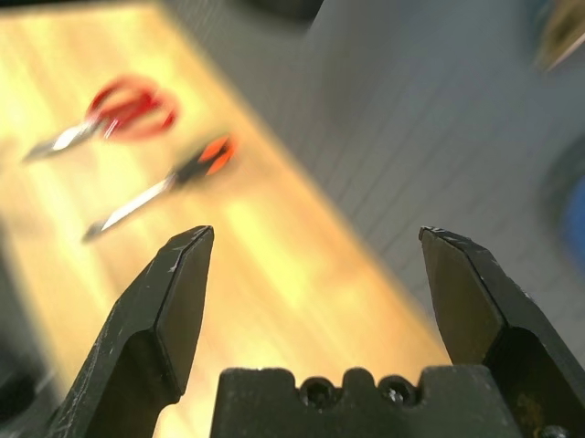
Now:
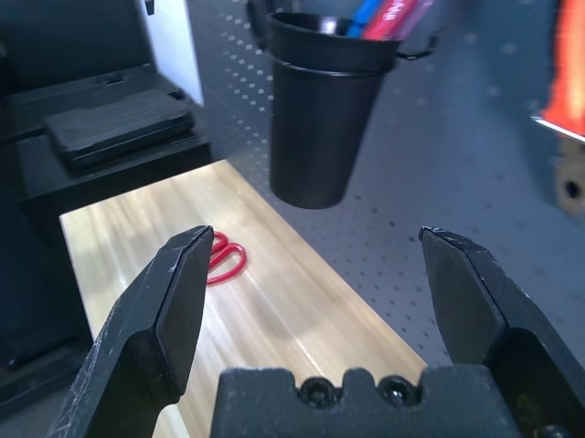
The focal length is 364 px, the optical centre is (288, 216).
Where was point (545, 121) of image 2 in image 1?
out of view
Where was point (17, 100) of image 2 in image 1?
out of view
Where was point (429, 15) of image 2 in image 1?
out of view
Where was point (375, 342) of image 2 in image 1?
[305, 214]
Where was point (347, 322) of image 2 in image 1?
[280, 193]
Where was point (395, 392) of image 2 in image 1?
on the gripper
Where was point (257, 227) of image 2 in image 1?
[188, 87]
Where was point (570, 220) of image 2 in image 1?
[538, 76]
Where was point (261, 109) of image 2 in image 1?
out of view
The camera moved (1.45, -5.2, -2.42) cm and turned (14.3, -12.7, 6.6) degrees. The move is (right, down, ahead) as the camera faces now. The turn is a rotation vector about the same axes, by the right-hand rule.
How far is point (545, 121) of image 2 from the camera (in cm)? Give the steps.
In image 1: out of view, so can't triangulate
Estimated depth ≈ 17.3 cm
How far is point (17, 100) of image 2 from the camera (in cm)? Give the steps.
In image 1: out of view, so can't triangulate
Estimated depth ≈ 116.6 cm
